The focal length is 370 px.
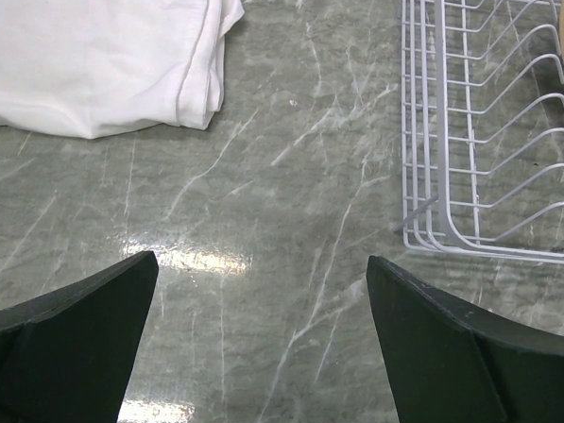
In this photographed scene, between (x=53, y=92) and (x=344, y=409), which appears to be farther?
(x=53, y=92)

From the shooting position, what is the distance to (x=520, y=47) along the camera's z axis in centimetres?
39.9

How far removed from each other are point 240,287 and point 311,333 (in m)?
0.069

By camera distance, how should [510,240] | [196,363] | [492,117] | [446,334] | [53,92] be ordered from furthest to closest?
[492,117], [510,240], [53,92], [196,363], [446,334]

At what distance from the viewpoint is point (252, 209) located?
0.320 meters

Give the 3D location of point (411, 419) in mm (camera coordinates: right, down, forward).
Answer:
(36, 57, 100)

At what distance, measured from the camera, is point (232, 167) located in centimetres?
32.8

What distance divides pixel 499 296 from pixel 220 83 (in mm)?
309

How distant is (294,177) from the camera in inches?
13.06

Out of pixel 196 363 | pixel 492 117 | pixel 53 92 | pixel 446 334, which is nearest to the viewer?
pixel 446 334

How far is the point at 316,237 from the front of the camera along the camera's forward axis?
320mm

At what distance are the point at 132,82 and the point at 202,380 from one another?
0.819ft

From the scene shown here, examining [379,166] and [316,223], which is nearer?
[316,223]

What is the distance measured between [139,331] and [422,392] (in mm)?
96

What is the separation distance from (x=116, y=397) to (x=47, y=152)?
27.3cm

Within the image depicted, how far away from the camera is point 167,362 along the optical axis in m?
0.281

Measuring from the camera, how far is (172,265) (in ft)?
0.985

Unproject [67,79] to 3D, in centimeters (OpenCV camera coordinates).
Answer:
(-18.1, -11.1, 30.7)

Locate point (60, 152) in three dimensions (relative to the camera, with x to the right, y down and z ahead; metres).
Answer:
(-0.191, -0.051, 0.314)

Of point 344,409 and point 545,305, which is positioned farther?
point 545,305

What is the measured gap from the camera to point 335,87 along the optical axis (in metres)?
0.361

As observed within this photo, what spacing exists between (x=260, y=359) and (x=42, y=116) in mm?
271

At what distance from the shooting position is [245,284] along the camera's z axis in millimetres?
303
